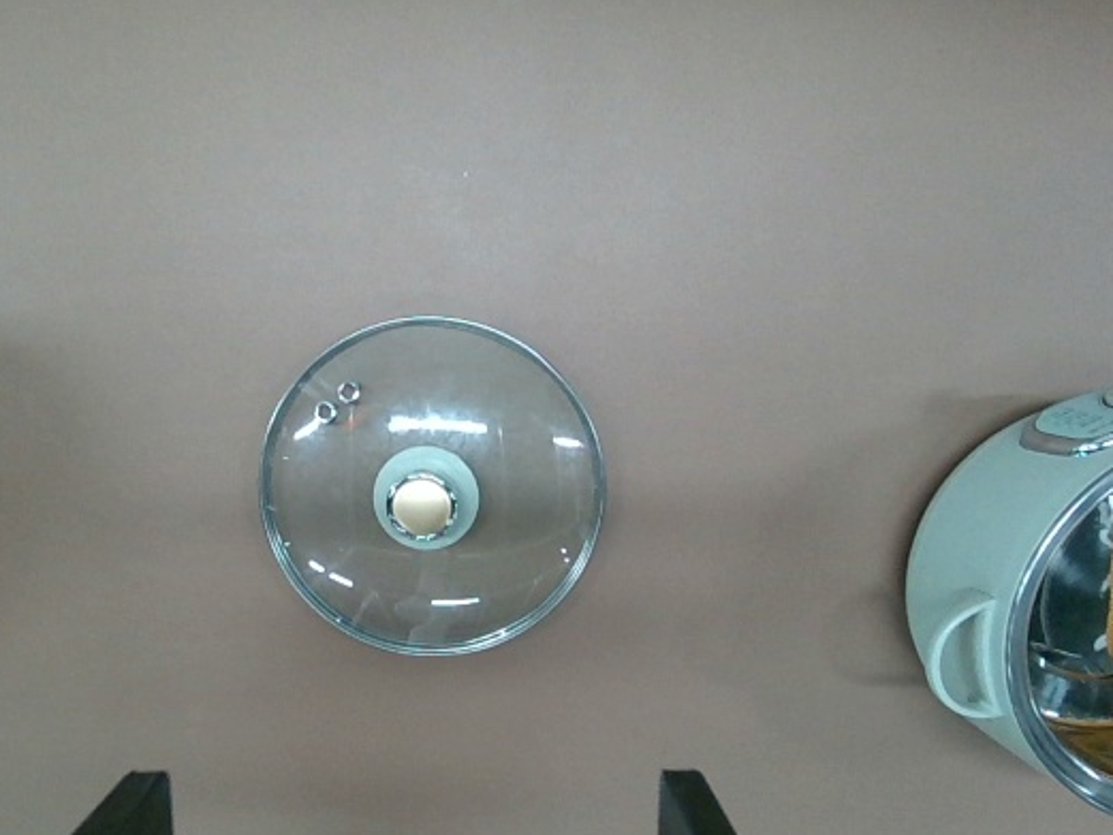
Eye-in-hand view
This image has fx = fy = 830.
Width of the lid at (432, 487) please. In cm, please.

roughly 23.8 centimetres

Could you tell me how far apart the pot at (1041, 628) and the lid at (432, 487) really are? In cm, please.

That's roughly 38.2 centimetres.

Need depth of the lid at (432, 487) from the camera. In cm, please.

53.5 centimetres.

